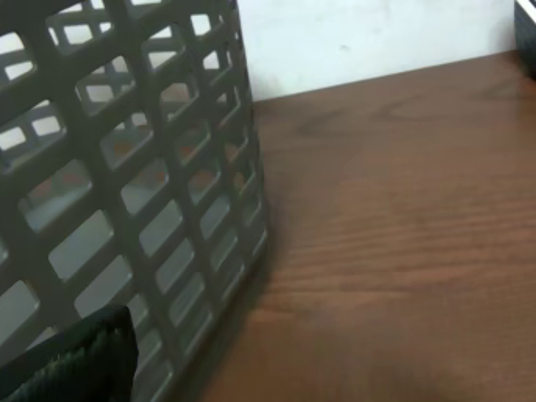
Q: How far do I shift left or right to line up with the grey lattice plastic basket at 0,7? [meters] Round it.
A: 0.10m left, roughly.
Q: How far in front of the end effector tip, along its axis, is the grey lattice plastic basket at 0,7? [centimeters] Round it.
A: That'd be 8cm.
